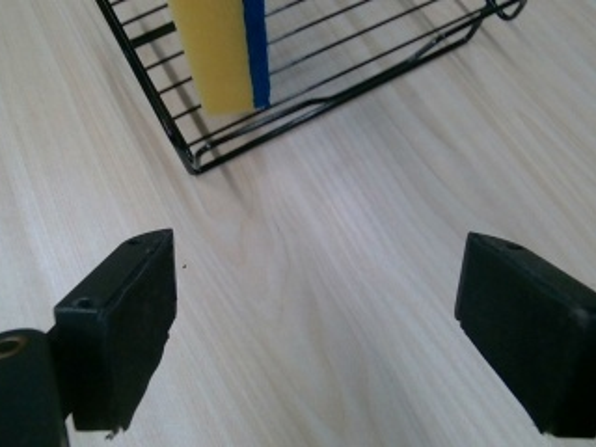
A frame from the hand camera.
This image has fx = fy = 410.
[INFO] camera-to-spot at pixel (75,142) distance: 9.3 in
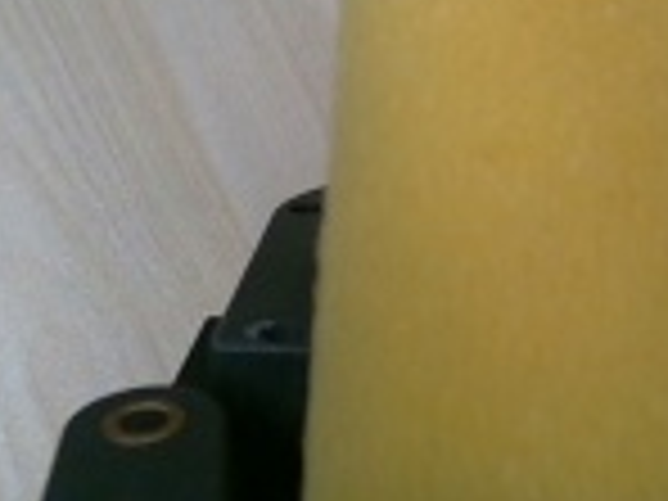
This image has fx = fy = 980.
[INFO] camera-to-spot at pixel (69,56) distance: 7.0 in
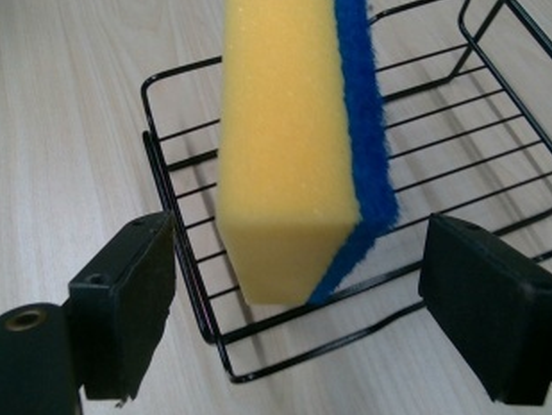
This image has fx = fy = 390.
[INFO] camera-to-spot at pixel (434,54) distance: 10.7 in
